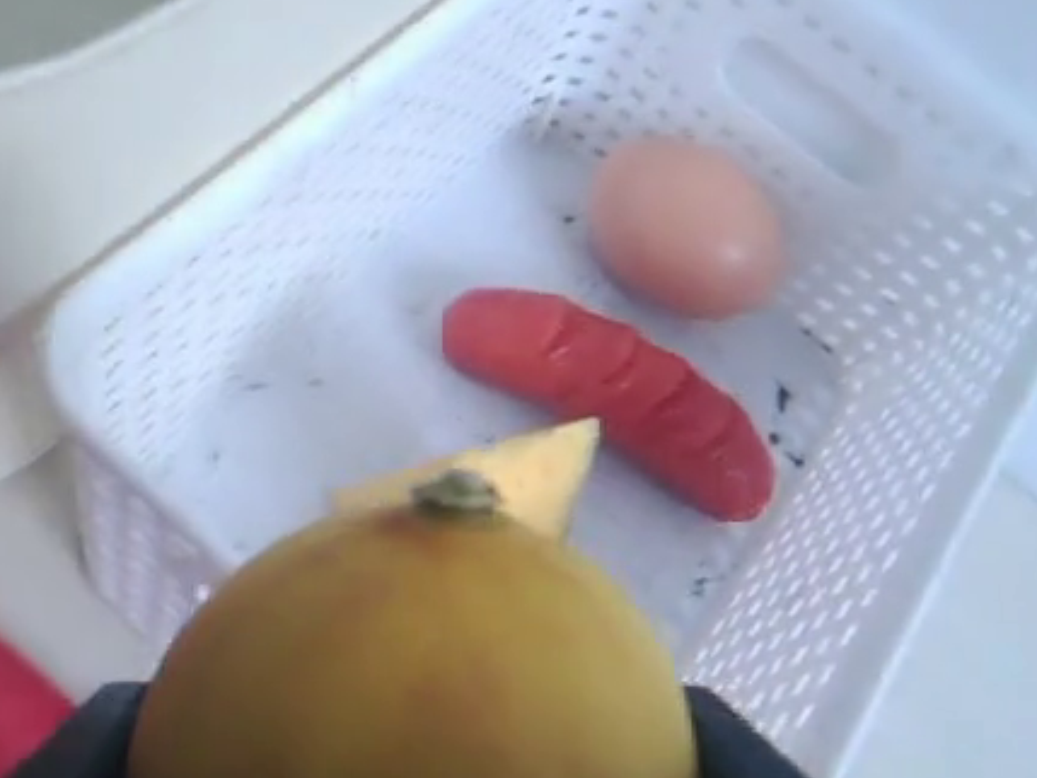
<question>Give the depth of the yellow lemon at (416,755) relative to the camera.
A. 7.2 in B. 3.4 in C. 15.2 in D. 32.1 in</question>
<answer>B</answer>
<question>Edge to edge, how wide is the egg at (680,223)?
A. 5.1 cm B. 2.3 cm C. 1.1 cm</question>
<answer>A</answer>
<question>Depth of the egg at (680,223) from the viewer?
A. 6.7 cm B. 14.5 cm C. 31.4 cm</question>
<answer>C</answer>
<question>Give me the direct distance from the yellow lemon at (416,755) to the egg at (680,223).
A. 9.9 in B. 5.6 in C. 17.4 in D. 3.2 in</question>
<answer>A</answer>
